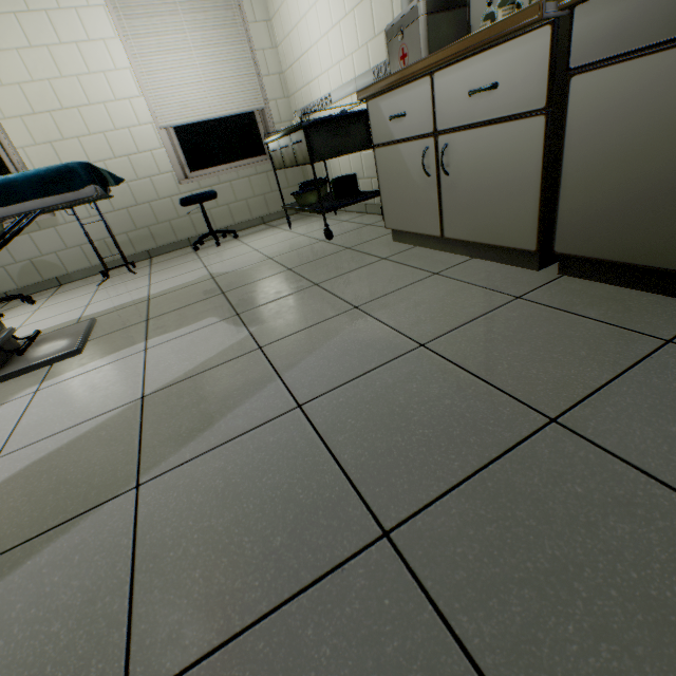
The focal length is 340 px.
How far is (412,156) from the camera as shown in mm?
1944

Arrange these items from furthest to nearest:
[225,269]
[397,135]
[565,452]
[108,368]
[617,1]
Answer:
[225,269] > [397,135] > [108,368] > [617,1] > [565,452]

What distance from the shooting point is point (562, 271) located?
1.47m

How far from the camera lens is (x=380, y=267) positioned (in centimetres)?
208

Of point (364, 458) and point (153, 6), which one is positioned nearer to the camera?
point (364, 458)

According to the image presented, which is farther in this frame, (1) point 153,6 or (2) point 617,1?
(1) point 153,6

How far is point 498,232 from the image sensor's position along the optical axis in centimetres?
163

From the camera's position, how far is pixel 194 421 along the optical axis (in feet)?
3.76

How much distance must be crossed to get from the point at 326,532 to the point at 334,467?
0.17 meters

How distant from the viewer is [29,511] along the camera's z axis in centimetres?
95

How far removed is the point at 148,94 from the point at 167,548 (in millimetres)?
4552

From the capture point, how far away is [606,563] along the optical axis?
1.86 feet

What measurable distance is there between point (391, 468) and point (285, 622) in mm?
365

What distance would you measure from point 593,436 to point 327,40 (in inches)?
152

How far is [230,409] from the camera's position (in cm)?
116

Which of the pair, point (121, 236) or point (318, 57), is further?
point (121, 236)

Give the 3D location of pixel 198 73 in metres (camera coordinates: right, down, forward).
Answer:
(-1.56, -2.95, 3.77)

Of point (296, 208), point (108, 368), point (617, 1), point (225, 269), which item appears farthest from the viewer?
point (296, 208)

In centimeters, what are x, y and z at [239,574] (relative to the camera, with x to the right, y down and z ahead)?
(-20, 48, 68)

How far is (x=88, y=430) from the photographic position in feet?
4.06

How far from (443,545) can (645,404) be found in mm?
622

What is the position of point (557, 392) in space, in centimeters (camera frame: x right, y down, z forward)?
(59, 15, 91)

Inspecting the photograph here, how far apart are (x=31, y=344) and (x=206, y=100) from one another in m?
3.38
